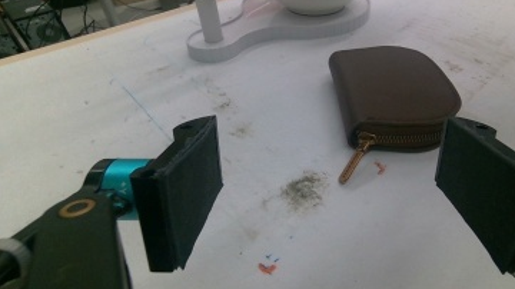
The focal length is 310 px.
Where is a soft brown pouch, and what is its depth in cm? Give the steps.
Location: (399, 99)
Opposite edges: (343, 116), (460, 104)
Size in the image = √((460 − 343)² + (116 − 104)²) = 118 px
Physical size ≈ 8.4 cm
Distance from the camera = focal length × physical size ÷ size in the image = 310 × 8.4 ÷ 118 = 22.1 cm
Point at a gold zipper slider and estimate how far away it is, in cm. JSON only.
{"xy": [365, 138], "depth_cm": 21.1}
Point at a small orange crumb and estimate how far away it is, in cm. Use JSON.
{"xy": [266, 269], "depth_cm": 16.1}
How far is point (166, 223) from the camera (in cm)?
6.8
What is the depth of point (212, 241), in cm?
17.3
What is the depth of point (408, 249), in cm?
16.8
